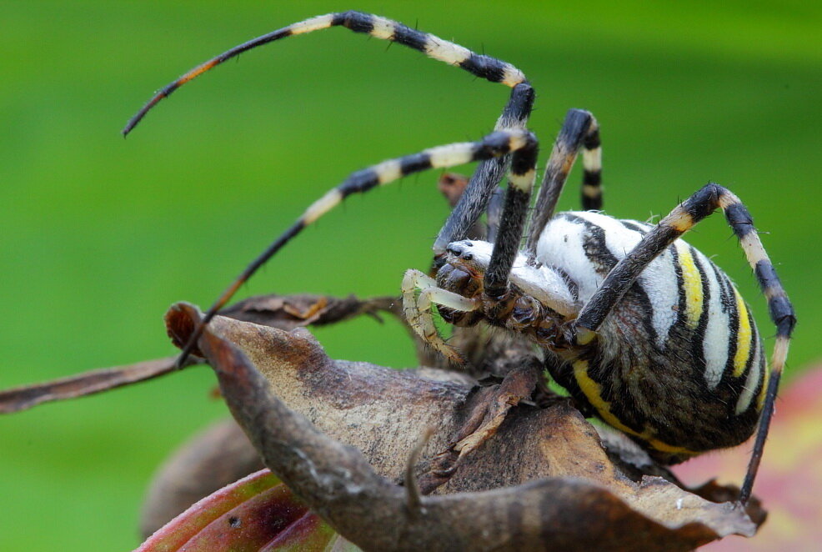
Input: how far is point (413, 400) from point (735, 386) in real life
Report lengths in cm. Format: JSON
Output: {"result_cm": 1.6}
Input: camera to the wasp spider distance pls
Report lengths in cm. Format: JSON
Output: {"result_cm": 6.4}
Input: Tell me the distance from the viewpoint to point (493, 348). Report lengths in cm. Format: JSON
Output: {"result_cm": 6.6}
Input: Tell me the distance between the camera and point (735, 386). Report lengths in cm. Format: JSON
Output: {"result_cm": 6.1}
Input: 3 cm — is point (636, 368) closer than that to the camera? Format: JSON
Output: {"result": false}
Input: Report the depth value at point (413, 400). Report lengths in cm. Format: JSON
Output: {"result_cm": 5.7}
Input: distance between point (636, 368) and the wasp spider near (578, 272), in cm? Format: JSON
Output: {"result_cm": 0.6}
